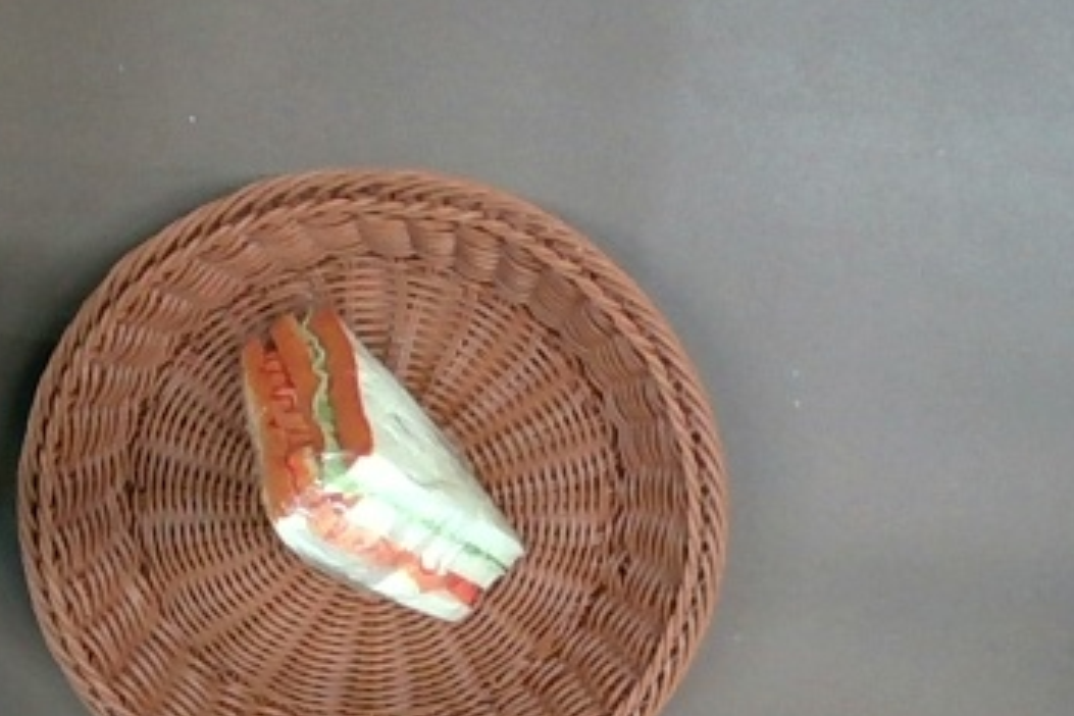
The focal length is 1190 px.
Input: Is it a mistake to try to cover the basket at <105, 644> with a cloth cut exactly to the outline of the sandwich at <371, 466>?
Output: yes
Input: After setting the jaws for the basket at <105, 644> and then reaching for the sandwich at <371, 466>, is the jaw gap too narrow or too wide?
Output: too wide
